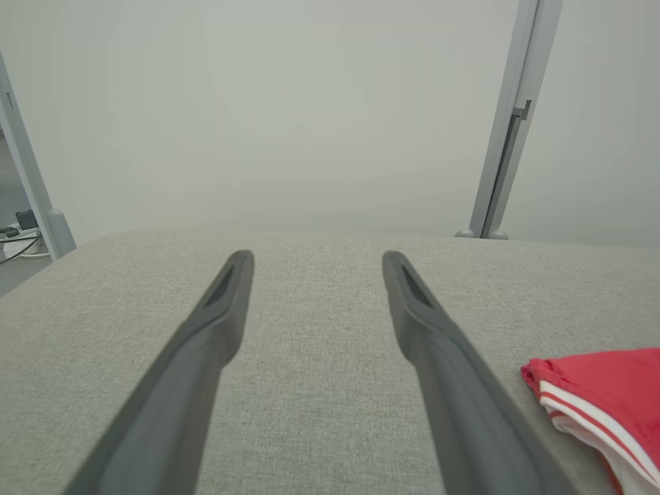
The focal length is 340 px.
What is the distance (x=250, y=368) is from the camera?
23.9cm

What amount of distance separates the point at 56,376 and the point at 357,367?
0.704ft

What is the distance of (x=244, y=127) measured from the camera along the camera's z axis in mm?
675

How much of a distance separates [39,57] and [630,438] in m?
1.028

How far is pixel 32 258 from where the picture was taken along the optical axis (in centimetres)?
112.2

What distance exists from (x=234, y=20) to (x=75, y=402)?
2.067ft

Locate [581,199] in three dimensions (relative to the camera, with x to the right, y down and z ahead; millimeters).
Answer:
(516, -98, 676)

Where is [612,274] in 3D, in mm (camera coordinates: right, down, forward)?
(298, 29, 349)

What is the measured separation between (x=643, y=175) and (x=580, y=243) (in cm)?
17.0

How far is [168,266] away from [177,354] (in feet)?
1.093

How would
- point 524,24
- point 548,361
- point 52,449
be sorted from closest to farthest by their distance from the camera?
point 52,449 < point 548,361 < point 524,24

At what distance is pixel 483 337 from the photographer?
10.32 inches

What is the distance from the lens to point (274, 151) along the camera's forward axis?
0.692m

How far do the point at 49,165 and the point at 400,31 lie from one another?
84.1 centimetres

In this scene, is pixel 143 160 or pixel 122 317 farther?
pixel 143 160

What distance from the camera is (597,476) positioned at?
0.181 meters

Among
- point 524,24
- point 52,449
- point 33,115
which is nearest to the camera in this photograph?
point 52,449

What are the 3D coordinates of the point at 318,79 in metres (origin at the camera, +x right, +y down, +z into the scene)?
(-0.021, -0.315, 0.616)

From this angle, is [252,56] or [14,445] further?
[252,56]

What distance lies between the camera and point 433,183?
2.257 feet

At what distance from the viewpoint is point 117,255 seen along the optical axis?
402mm

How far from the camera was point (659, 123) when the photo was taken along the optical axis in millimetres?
586

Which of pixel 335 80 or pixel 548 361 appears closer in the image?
pixel 548 361
